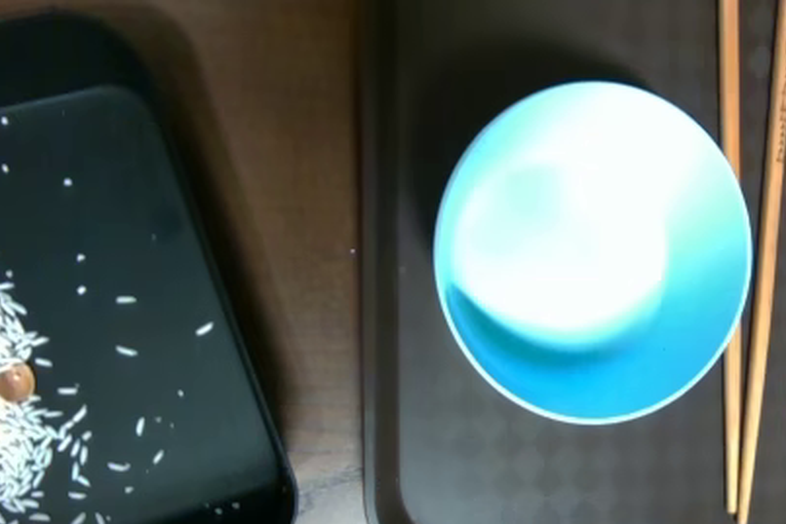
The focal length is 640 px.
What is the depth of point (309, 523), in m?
0.26
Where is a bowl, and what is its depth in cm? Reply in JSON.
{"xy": [593, 230], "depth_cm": 26.8}
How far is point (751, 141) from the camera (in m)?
0.28
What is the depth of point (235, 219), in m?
0.24
